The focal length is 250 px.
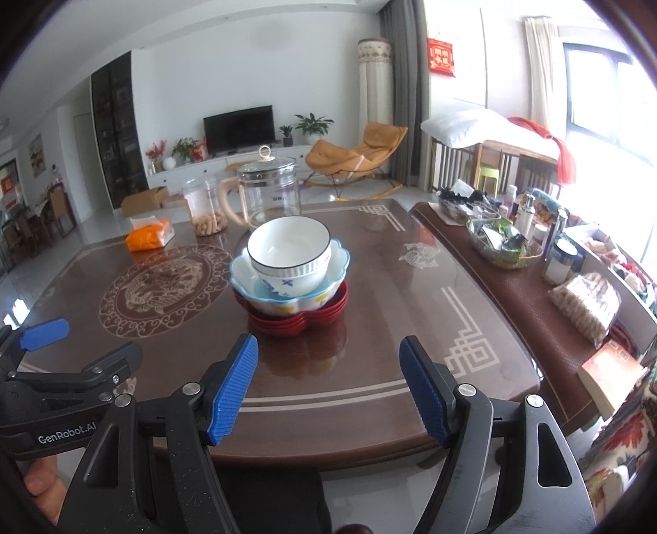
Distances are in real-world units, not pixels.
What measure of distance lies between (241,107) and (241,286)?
2966mm

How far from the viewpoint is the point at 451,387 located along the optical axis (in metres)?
0.076

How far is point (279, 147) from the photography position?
2.665m

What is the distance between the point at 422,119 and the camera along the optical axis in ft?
6.678

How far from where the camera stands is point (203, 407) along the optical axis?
0.071 meters

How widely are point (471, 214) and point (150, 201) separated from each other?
10.254ft

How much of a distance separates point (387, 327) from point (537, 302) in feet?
1.427

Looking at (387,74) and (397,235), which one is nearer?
(397,235)

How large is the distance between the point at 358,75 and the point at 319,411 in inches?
127.45

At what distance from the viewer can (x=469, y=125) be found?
1.327 meters

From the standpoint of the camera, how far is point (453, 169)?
1.929 metres

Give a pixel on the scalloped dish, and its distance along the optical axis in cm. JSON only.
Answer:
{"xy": [242, 275], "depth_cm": 35.2}

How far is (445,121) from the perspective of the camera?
57.99 inches

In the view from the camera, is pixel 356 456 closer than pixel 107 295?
Yes

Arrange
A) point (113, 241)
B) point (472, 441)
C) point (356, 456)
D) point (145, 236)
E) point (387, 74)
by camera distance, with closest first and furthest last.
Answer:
point (472, 441) → point (356, 456) → point (145, 236) → point (113, 241) → point (387, 74)

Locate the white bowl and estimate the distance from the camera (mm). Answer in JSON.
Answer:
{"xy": [290, 251], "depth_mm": 353}

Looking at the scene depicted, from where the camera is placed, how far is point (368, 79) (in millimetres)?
2142

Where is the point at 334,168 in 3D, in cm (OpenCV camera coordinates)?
(7.9, -83.6, 193.9)

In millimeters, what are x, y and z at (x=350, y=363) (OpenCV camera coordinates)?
(34, 122, 320)
